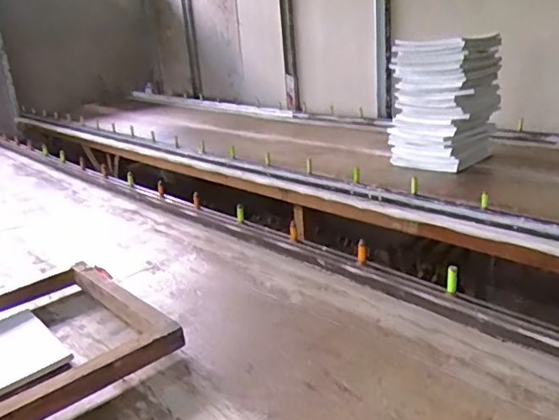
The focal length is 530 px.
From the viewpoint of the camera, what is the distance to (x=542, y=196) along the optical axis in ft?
4.59

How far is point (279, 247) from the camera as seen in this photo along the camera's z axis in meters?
1.18

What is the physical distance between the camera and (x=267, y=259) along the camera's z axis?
113.1cm

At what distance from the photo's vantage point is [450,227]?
1.25 m

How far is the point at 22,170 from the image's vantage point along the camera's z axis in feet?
6.97

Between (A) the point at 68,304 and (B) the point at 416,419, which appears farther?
(A) the point at 68,304

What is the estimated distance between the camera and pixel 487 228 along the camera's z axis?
1190mm

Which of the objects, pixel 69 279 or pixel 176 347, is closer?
pixel 176 347

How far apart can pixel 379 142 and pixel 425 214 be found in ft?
2.66

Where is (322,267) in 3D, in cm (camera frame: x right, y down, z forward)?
(8.9, 11.9, 109.2)

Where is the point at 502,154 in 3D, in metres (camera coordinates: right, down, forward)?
(0.707, -0.177, 1.681)

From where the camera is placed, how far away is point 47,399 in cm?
71.0

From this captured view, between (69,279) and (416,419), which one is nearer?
(416,419)

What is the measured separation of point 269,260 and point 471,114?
0.87 m

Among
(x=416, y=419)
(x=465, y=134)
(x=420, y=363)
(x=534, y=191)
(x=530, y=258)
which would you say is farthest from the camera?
(x=465, y=134)

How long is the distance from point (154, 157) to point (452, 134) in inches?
51.30

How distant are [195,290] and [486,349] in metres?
0.54

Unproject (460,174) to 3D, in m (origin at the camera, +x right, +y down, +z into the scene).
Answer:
(0.547, -0.108, 1.604)

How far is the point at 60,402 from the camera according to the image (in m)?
0.72

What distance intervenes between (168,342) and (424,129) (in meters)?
1.12

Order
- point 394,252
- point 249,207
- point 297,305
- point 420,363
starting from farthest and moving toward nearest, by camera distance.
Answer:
point 249,207, point 394,252, point 297,305, point 420,363

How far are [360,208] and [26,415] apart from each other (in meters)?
1.02

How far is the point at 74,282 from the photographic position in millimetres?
1060
